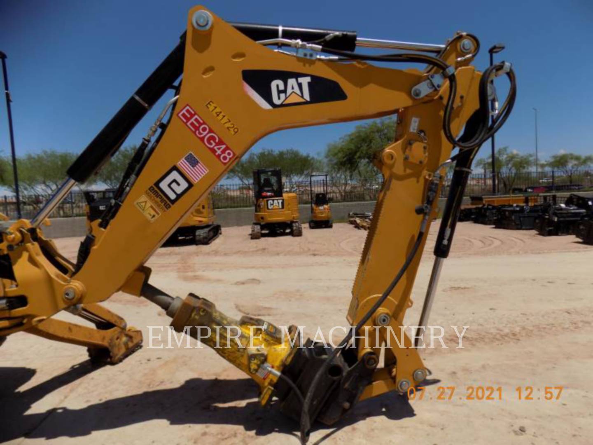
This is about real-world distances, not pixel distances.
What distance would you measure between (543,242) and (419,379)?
11608 millimetres

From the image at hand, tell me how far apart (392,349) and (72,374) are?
3.32 metres

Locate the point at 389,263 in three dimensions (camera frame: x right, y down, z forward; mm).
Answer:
(701, 310, 2865)

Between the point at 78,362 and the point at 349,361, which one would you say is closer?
the point at 349,361

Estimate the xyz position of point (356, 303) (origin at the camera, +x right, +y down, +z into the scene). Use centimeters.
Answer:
(46, 62, 292)

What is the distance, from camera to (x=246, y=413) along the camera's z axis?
10.4 ft

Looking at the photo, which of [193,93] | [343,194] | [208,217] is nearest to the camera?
[193,93]

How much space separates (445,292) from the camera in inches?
259

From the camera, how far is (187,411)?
324 cm

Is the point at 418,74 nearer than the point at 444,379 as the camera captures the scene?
Yes

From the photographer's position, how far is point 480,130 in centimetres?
279

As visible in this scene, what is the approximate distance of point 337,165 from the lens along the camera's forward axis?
35.5 m

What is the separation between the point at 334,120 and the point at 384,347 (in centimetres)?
177

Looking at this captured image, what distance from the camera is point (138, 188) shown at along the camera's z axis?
8.81ft

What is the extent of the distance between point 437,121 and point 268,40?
4.50ft

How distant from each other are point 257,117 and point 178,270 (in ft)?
25.3

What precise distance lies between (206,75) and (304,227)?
17.6 m

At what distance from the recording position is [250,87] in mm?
2650

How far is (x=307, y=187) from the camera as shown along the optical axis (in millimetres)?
25812

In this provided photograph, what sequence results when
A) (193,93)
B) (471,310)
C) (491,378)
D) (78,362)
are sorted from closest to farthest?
(193,93) → (491,378) → (78,362) → (471,310)

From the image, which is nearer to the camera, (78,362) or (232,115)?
(232,115)

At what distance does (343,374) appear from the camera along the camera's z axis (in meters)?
2.80

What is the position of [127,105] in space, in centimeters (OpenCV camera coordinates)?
(-123, -85, 278)
